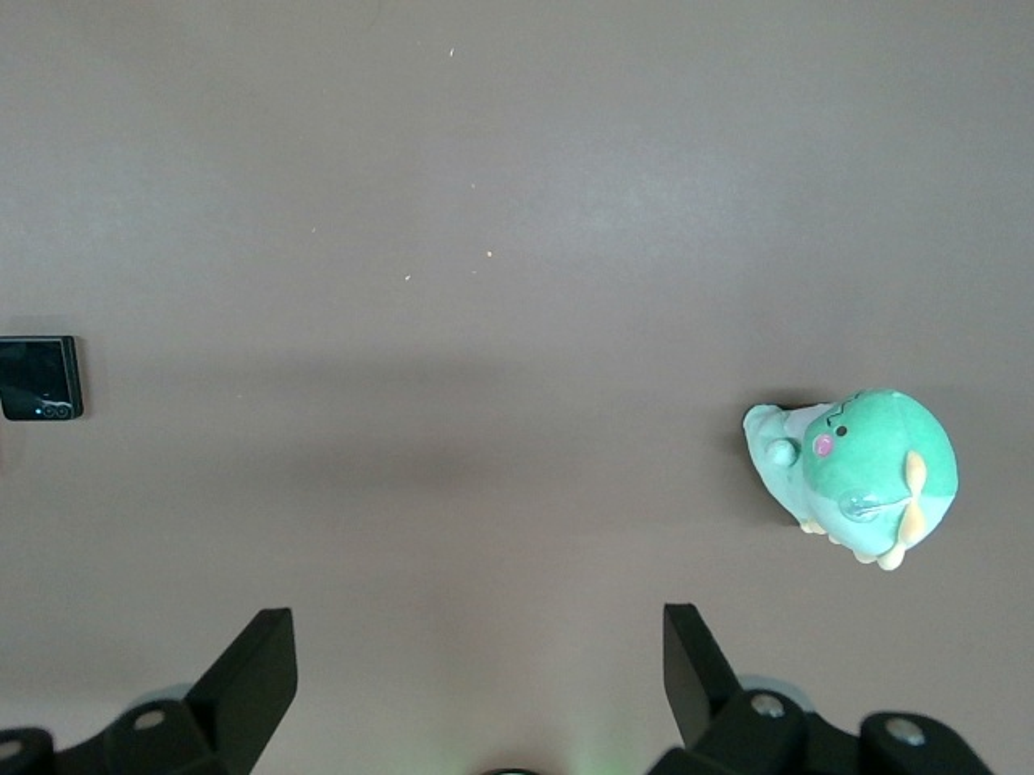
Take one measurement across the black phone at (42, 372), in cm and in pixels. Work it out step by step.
Actual size: about 8.4 cm
Edge pixels: (42, 336), (42, 420)
Size in pixels = 420 - 336 = 84 px
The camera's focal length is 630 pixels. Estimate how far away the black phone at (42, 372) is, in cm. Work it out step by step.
Distance from the camera = focal length * actual size / size in pixels = 630 * 8.4 / 84 = 63.0 cm
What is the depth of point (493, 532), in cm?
64.0
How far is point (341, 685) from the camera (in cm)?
67.7
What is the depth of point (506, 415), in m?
0.616
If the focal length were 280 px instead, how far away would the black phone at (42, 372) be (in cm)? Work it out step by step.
Distance from the camera = focal length * actual size / size in pixels = 280 * 8.4 / 84 = 28.0 cm
